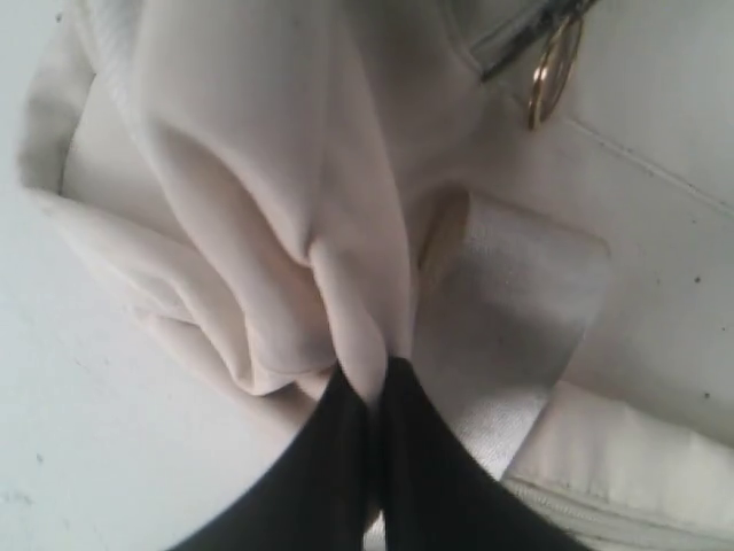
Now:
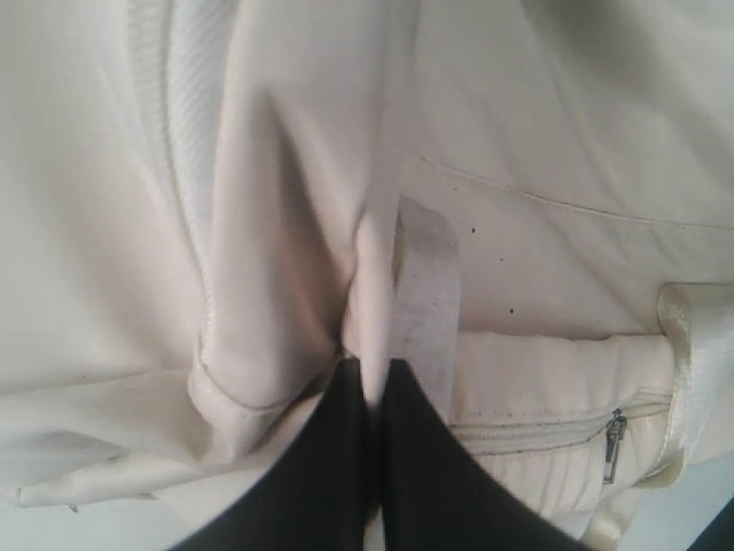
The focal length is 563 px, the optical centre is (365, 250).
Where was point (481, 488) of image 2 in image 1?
on the gripper
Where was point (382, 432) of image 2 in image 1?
on the gripper
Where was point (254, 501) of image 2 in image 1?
on the gripper
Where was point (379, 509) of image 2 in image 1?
on the gripper
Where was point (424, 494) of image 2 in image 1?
on the gripper
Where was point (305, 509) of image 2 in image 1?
on the gripper
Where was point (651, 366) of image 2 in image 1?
out of view
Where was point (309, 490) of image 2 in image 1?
on the gripper
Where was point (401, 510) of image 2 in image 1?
on the gripper
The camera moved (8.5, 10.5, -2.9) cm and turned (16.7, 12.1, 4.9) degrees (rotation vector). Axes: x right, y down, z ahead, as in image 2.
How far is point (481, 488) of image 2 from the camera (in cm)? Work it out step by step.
In image 1: it moves with the camera, so can't triangulate
Depth by eye ~ 7.2 cm
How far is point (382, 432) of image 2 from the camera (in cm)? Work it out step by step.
In image 1: it moves with the camera, so can't triangulate
Depth by eye ~ 9.3 cm
